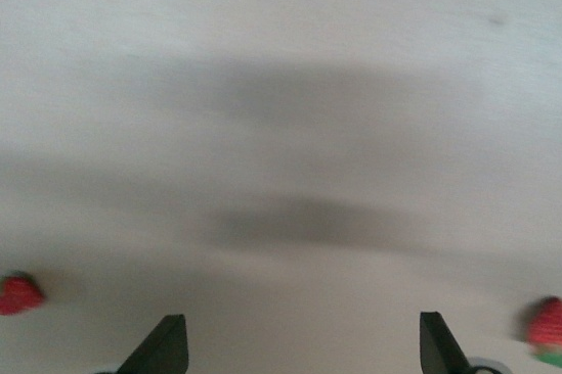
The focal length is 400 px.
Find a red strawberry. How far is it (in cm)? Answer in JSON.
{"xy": [22, 296], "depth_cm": 31.9}
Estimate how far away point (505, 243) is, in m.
0.25
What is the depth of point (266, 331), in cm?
29.8
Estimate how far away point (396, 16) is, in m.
0.23
